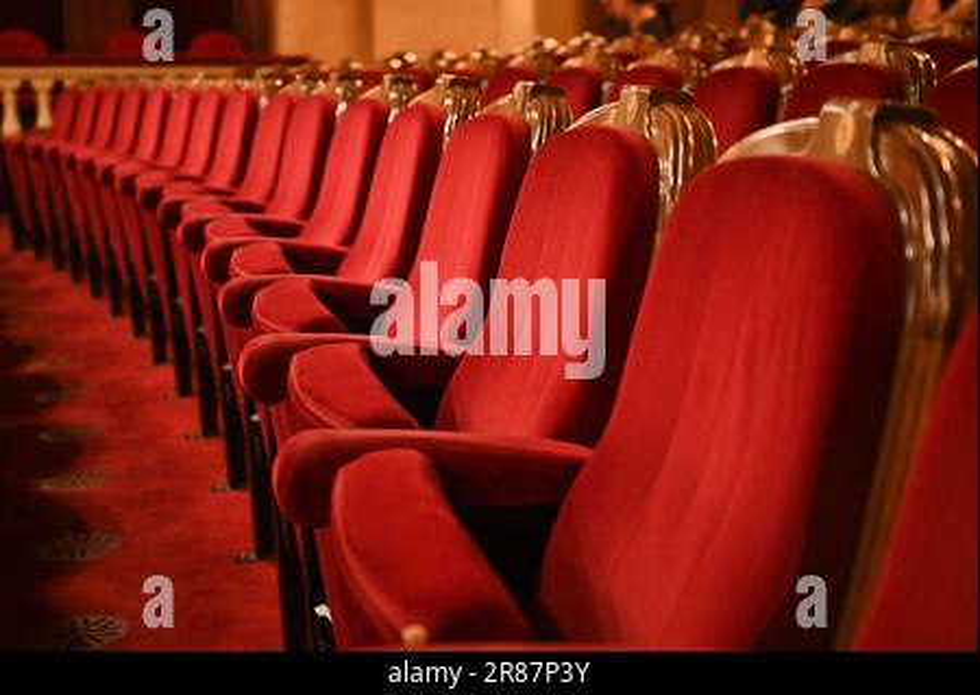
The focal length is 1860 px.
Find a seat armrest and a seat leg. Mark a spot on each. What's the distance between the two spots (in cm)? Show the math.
Seat armrest: pixel (449, 456), depth ~ 200.2 cm
Seat leg: pixel (260, 491), depth ~ 319.4 cm
Offset across the image ~ 37.5 cm
Depth offset = 319.4 - 200.2 = 119.2 cm
Distance = sqrt(offset across the image**2 + depth offset**2) = sqrt(37.5**2 + 119.2**2) = 125.0 cm
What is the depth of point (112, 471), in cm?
379.5
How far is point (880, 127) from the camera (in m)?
1.64
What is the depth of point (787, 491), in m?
1.59
